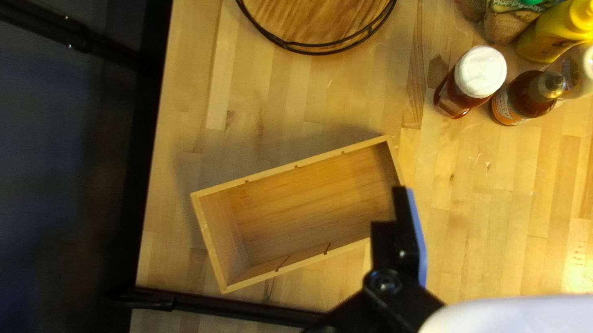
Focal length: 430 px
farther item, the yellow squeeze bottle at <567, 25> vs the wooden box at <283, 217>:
wooden box
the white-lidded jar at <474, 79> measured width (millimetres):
52
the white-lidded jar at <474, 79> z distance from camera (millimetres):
465
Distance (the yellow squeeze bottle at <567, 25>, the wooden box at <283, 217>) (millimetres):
433
